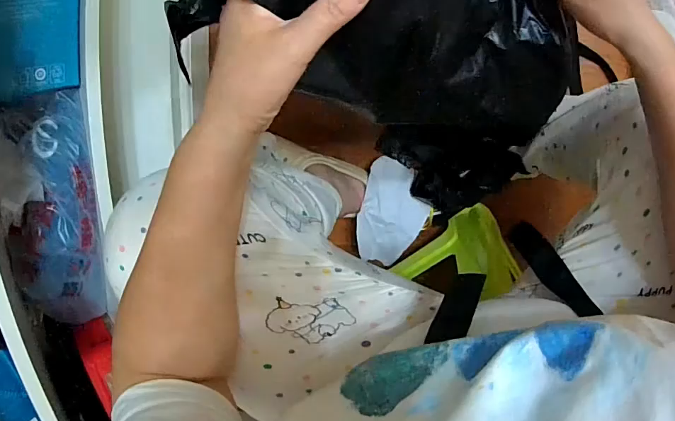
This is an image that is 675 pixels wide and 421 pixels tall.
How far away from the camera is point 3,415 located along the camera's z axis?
1.138 ft

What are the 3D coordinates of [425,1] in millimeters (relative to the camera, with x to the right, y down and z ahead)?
(53, -127, 240)

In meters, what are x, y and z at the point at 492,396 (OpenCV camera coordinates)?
(0.086, 0.105, 0.217)

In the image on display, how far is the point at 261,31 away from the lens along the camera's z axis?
0.213m

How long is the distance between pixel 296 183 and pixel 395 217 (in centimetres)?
26.7

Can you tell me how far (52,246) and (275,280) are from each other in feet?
1.014

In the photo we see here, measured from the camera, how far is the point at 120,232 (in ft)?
1.053

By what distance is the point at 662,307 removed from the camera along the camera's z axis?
0.304m

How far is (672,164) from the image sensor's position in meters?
0.243

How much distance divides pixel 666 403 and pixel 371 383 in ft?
0.582

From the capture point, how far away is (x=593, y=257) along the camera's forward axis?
0.359 meters

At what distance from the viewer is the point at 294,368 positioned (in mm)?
350

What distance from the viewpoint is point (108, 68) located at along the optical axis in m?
0.609

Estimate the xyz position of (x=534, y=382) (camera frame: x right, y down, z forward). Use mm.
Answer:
(114, 101, 221)

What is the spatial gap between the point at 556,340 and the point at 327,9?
22.8 cm

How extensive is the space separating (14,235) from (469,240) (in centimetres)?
62.4

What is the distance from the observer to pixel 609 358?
19.5 centimetres
